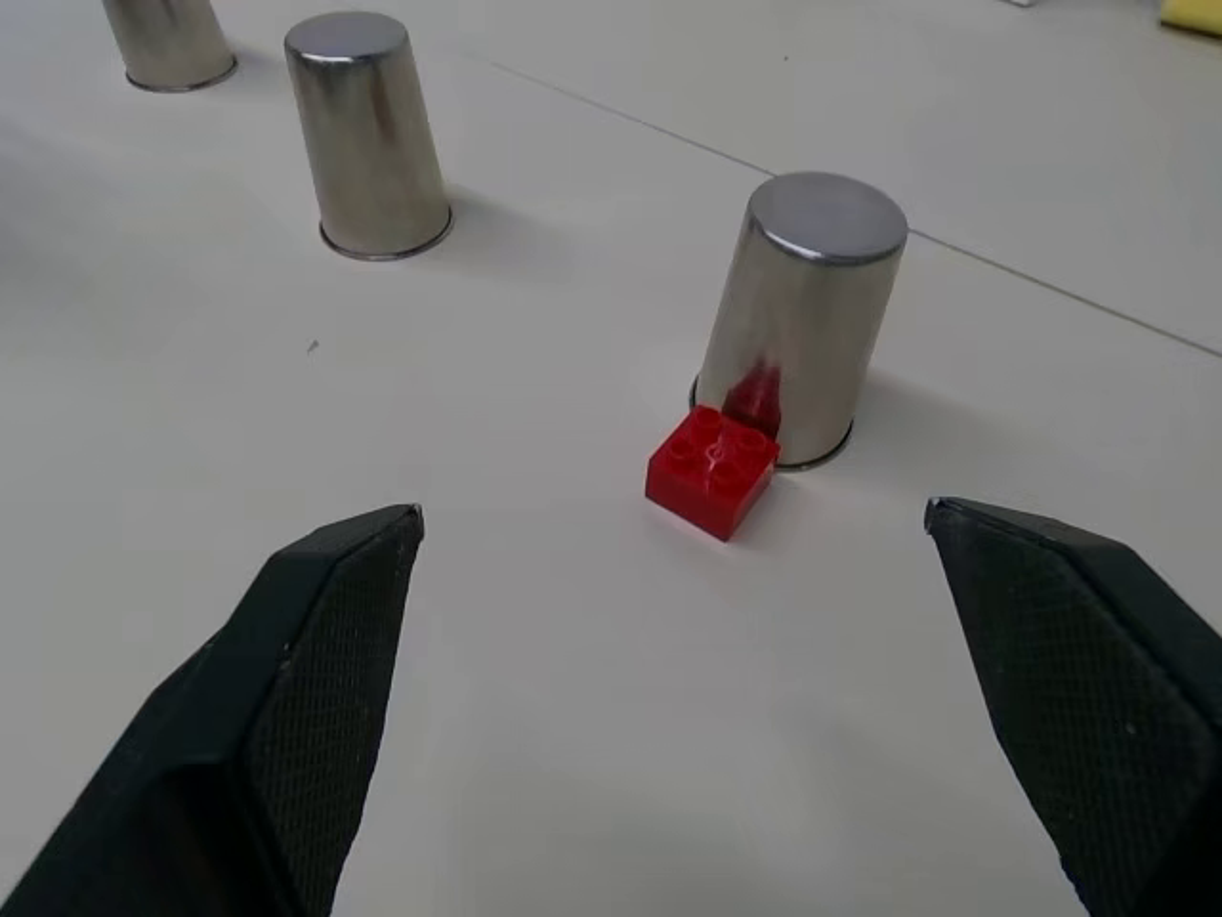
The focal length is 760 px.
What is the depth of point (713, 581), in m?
0.212
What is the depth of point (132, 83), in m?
0.391
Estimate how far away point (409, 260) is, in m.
0.305
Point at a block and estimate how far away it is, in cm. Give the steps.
Location: (711, 469)
Edges: (665, 443), (758, 496)
Size in the image = √((758 − 665)² + (496 − 443)²) = 107 px
Physical size ≈ 3.0 cm
Distance = focal length × physical size ÷ size in the image = 760 × 3.0 ÷ 107 = 21.3 cm
